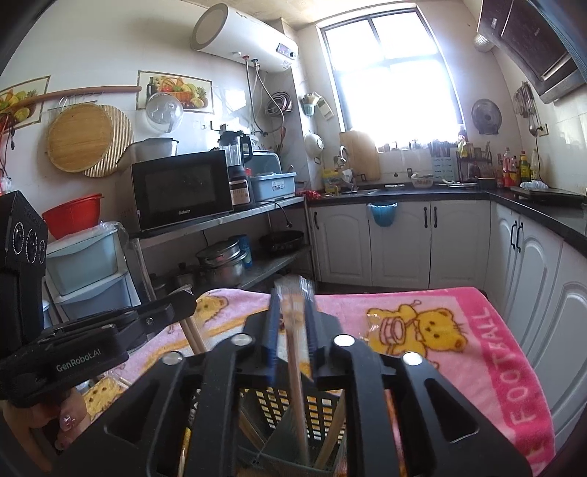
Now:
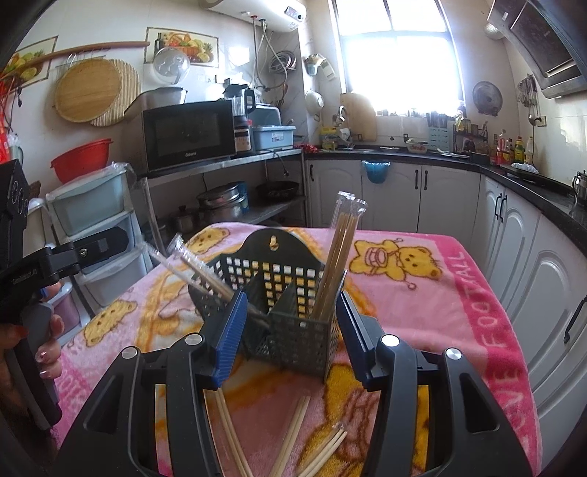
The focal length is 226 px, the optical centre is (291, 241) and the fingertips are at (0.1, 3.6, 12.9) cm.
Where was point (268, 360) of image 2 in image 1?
[265, 471]
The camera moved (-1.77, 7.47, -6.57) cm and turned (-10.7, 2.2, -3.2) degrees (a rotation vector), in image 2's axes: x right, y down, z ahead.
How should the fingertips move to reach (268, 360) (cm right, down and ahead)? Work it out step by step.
Match in image 1: (265, 471)
Lens distortion: too large to triangulate
Depth: about 26.1 cm
Right of the camera: about -2.9 cm
Down from the camera: about 15.3 cm
From the fingertips = (right, down, depth) - fingertips = (-2.9, 15.3, 26.1) - (0.1, 3.6, 12.9) = (-3.0, 11.7, 13.2) cm
Between the fingers? no
